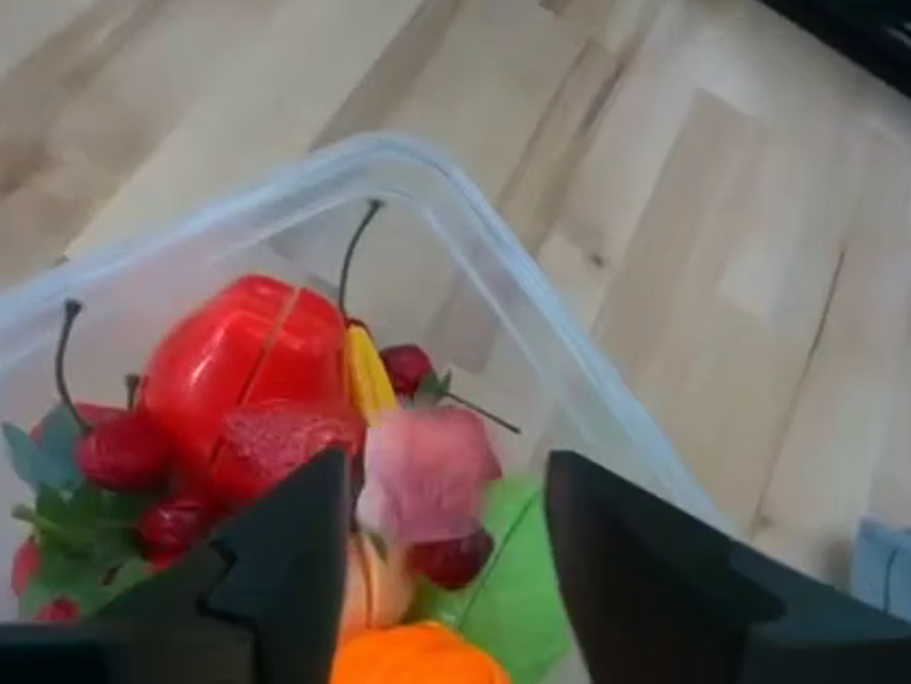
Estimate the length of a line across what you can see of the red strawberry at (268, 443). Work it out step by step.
Actual size ≈ 3.7 cm
Opposite edges: (214, 467), (350, 408)
Apparent size = √((350 - 214)² + (467 - 408)²) = 148 px
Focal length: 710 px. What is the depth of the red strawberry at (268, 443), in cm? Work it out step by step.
Distance from the camera = focal length × actual size / apparent size = 710 × 3.7 / 148 = 17.8 cm
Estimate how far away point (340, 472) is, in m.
0.097
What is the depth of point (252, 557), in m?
0.070
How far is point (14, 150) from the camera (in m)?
0.246
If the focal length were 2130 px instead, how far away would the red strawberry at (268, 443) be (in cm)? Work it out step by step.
Distance from the camera = focal length × actual size / apparent size = 2130 × 3.7 / 148 = 53.2 cm
